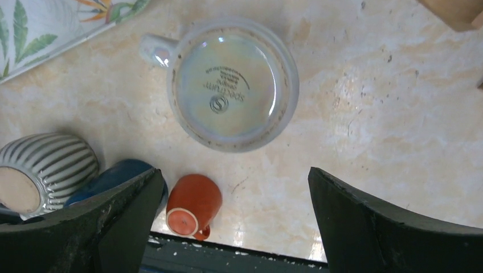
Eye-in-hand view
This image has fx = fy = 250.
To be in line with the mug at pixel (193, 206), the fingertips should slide 5 centimeters left.
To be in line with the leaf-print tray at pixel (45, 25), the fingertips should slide 22 centimeters left.
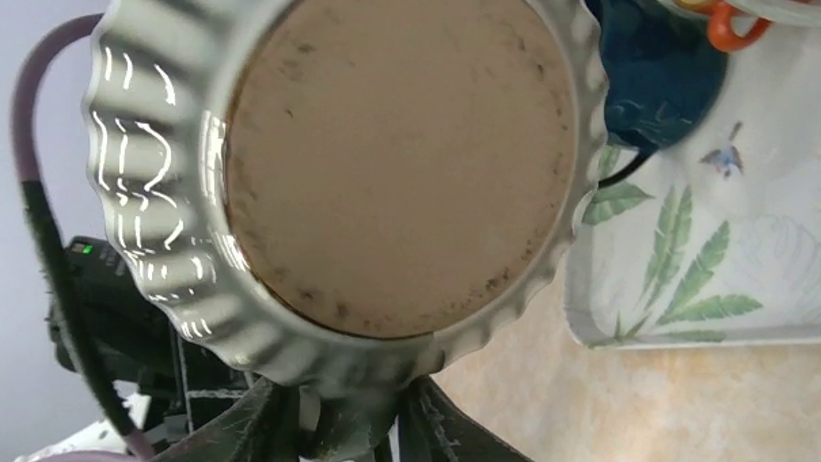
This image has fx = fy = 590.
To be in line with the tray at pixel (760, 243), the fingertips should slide 21 centimeters right.
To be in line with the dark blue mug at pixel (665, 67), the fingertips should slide 17 centimeters right.
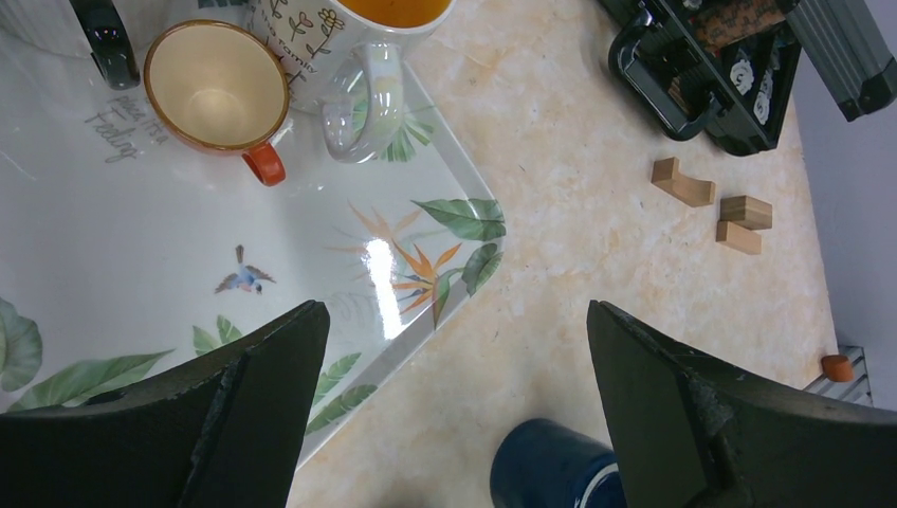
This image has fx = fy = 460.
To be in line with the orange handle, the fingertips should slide 10 centimeters left.
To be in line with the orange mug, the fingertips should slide 14 centimeters left.
